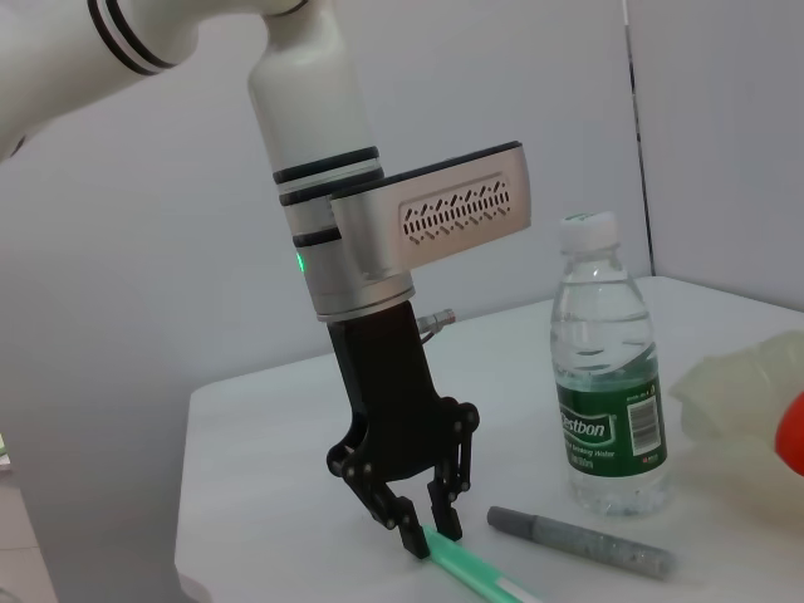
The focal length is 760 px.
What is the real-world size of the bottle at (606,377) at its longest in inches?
Around 7.0 inches, longest side.

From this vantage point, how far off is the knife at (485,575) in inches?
It's about 15.9 inches away.

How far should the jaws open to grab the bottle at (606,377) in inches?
Around 2.4 inches across.

